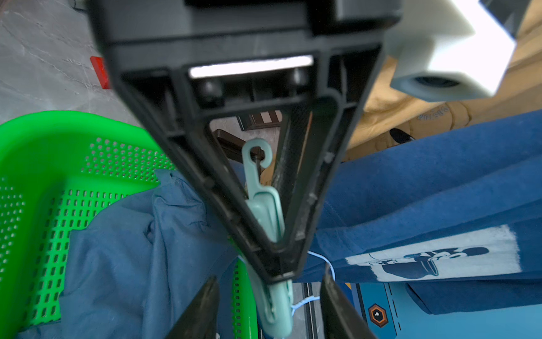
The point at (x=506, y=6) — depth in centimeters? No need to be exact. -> about 7 cm
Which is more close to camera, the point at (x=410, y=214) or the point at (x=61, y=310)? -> the point at (x=410, y=214)
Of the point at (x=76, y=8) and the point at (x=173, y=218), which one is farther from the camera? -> the point at (x=76, y=8)
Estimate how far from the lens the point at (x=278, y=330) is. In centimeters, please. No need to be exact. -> about 9 cm
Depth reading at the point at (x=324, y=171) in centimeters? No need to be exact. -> about 7 cm
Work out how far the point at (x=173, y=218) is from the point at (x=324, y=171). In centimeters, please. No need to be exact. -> about 26 cm
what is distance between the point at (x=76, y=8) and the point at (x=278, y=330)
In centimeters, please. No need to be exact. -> about 49 cm
